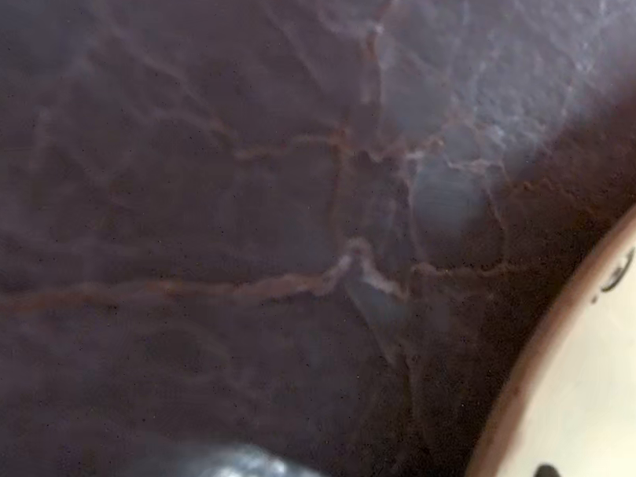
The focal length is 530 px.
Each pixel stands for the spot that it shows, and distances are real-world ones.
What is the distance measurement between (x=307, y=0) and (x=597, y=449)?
0.100 meters

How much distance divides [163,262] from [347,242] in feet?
0.075

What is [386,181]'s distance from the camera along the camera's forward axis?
77mm

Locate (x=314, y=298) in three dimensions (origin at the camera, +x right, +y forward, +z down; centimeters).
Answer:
(0.0, 7.9, 0.8)

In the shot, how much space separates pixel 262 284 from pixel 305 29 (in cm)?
3.1

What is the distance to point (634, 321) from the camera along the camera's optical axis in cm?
9.7

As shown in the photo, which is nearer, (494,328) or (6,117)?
(6,117)

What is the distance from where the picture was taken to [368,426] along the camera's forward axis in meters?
0.090

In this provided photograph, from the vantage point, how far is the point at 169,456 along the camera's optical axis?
0.079 metres

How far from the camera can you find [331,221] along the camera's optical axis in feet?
0.250

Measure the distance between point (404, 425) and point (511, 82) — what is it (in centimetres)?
5.7

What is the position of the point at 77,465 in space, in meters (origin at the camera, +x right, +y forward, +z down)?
(-0.026, 0.075, 0.024)

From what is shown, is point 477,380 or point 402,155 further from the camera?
point 477,380

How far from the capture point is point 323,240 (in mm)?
76

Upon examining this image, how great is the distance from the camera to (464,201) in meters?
0.083

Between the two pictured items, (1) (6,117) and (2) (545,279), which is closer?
(1) (6,117)

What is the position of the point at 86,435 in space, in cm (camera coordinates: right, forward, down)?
(-2.5, 7.4, 2.1)

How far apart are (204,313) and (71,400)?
0.051 feet

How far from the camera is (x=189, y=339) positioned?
7.4 centimetres

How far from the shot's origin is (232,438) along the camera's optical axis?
0.267 feet
